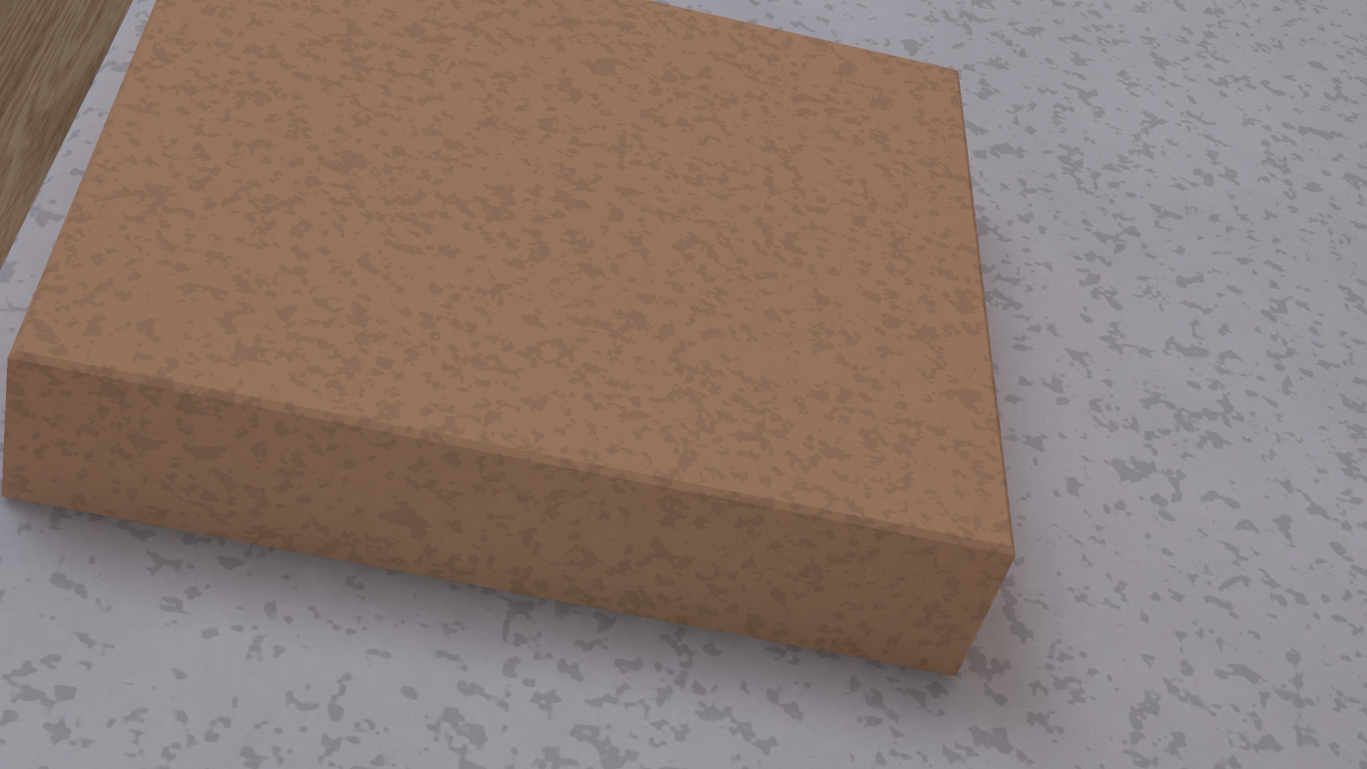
The box at (x=536, y=314) and the surface at (x=1013, y=436) differ in depth, and the closer of them is the box at (x=536, y=314).
In camera coordinates, the surface at (x=293, y=196) has a depth of 12 inches.
From the camera's viewpoint, the closer of the surface at (x=1072, y=161) and the surface at (x=404, y=194) is the surface at (x=404, y=194).
